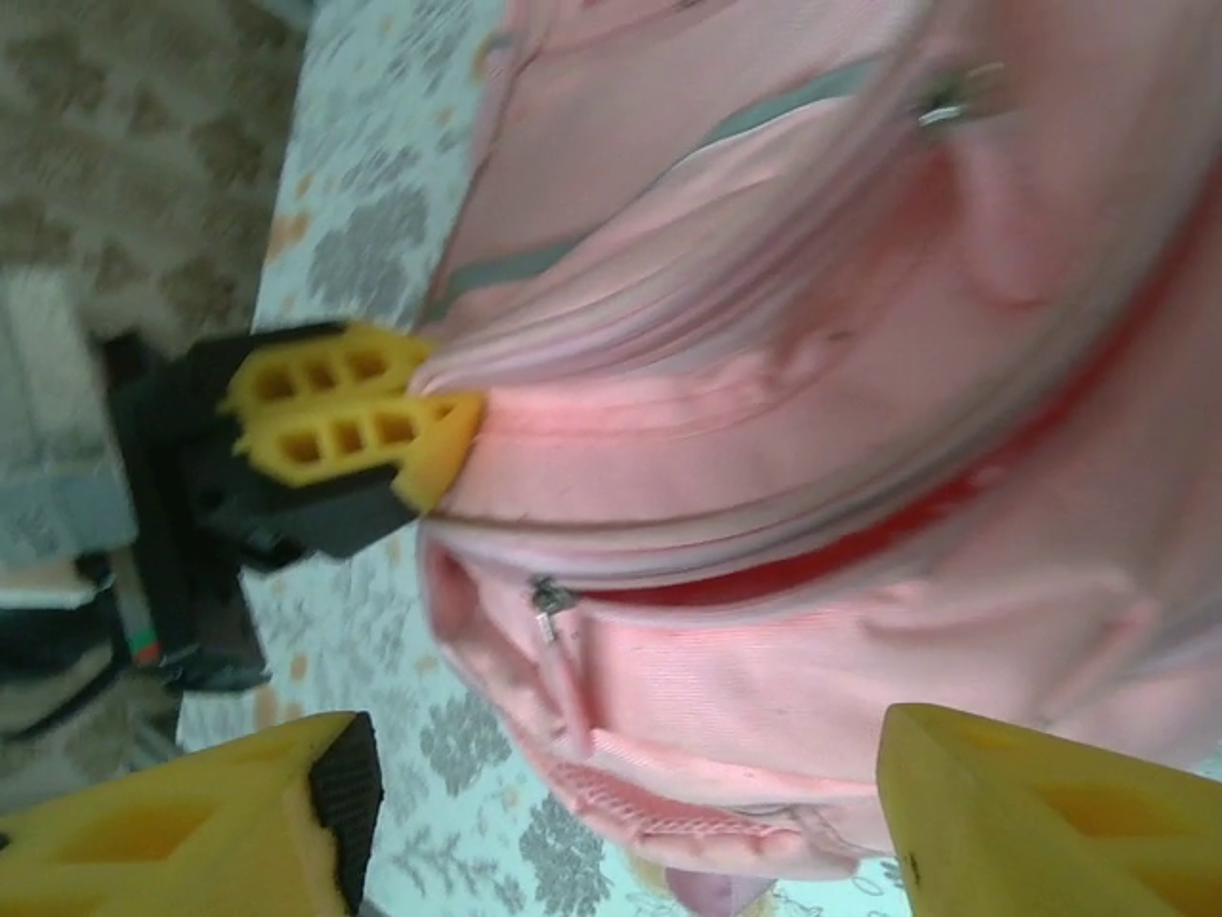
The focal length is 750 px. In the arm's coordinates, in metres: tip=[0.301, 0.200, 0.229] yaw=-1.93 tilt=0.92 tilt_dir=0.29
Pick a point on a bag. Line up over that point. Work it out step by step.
Bag: at (825, 297)
Going straight down, the gripper lands at: (841, 702)
Error right in the picture ~ 0.015 m, after correcting for the viewing angle (in raw pixels, the point is left of the landing spot)
Error up in the picture ~ 0.071 m
Picture right, in the arm's axes = (cos(yaw), sin(yaw)) = (cos(-1.93), sin(-1.93)) = (-0.352, -0.936)
Picture up, in the arm's axes = (-sin(yaw), cos(yaw)) = (0.936, -0.352)
Move = error right * picture right + error up * picture up = 0.015 * (-0.352, -0.936) + 0.071 * (0.936, -0.352) = (0.061, -0.039) m
Goal = tip + move = (0.301, 0.200) + (0.061, -0.039) = (0.362, 0.161) m
Length of the move = sqrt(0.061**2 + (-0.039)**2) = 0.072 m
Lined up before the move (within 0.02 m)? 0.072 >= 0.02, so no
